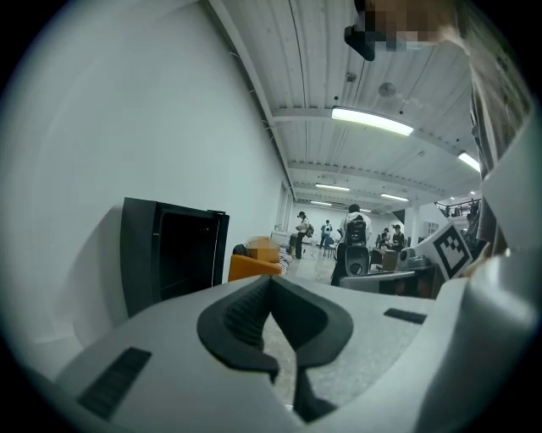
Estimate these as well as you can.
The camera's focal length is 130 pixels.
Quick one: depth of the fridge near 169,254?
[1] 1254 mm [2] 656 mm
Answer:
[2] 656 mm
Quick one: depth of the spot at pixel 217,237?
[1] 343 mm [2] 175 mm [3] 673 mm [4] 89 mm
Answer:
[3] 673 mm
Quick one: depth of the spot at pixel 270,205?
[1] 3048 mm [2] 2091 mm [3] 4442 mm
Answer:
[1] 3048 mm
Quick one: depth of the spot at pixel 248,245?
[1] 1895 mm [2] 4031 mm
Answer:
[1] 1895 mm
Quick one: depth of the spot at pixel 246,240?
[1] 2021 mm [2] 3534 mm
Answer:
[1] 2021 mm
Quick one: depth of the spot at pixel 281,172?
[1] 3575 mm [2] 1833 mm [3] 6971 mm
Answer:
[1] 3575 mm
